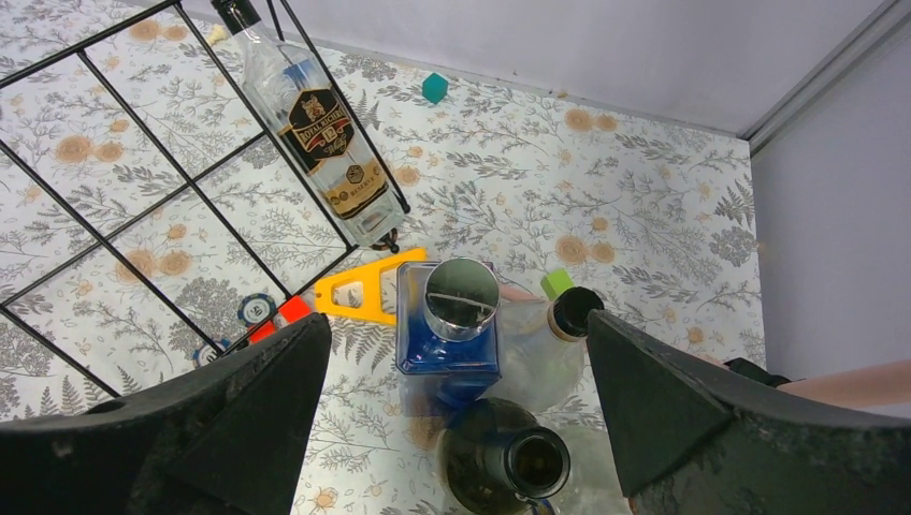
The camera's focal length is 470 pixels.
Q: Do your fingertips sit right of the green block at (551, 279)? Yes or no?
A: No
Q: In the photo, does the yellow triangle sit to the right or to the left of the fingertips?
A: Left
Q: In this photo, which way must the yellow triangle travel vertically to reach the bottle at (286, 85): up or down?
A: Up
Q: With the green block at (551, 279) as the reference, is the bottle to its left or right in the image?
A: Left
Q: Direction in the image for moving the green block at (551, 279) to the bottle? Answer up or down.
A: Up
